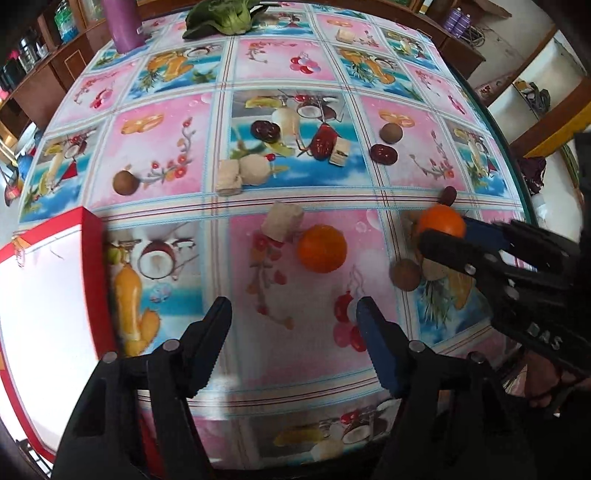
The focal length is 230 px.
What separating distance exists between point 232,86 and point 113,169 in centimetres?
15.4

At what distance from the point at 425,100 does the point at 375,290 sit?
30.0cm

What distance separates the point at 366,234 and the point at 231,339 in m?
0.131

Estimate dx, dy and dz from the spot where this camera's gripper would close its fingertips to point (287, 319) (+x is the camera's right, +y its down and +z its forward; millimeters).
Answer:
(-4, 18, 22)

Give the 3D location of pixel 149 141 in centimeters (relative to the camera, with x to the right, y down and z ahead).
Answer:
(-14.1, -10.0, 17.4)

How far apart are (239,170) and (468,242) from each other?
0.516 feet

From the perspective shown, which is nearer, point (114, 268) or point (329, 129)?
point (114, 268)

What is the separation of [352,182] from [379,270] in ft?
0.258

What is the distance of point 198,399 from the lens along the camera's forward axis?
0.125 metres

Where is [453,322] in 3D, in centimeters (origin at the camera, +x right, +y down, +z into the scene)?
(15.2, 7.5, 16.7)

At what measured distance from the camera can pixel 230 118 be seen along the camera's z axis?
0.191 meters

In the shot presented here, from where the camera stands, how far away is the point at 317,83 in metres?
0.219

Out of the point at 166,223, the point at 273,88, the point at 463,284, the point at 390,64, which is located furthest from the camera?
the point at 390,64

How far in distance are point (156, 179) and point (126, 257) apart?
7.1cm

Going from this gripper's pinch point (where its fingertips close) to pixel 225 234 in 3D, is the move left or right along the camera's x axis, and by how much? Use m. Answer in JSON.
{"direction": "left", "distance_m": 0.050}

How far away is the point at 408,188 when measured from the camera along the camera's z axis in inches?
7.84

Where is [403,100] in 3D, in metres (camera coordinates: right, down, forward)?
(0.149, -0.194, 0.238)

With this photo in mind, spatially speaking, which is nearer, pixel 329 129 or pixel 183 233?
pixel 183 233

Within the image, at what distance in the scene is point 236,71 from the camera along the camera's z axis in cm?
21.1

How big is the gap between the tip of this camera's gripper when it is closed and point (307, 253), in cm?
3.5

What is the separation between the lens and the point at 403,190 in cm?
19.7

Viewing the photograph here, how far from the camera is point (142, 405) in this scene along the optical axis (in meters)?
0.111

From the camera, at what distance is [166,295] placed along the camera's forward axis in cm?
14.4

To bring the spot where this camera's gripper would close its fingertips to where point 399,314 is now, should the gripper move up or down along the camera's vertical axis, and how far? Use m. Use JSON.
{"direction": "down", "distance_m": 0.023}

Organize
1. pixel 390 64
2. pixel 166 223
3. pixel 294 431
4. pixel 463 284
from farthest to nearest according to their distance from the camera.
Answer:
pixel 390 64, pixel 463 284, pixel 166 223, pixel 294 431

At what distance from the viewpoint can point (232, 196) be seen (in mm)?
172

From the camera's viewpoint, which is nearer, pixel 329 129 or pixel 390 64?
pixel 329 129
